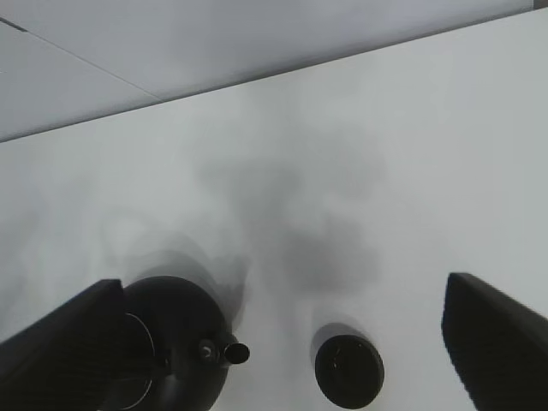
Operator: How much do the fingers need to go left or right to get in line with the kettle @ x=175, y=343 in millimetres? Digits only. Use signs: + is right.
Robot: -71
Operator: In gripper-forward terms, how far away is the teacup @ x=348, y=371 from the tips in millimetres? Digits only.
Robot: 157
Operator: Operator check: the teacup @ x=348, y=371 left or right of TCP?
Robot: right
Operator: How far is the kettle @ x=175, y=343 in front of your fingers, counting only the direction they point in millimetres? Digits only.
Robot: 162
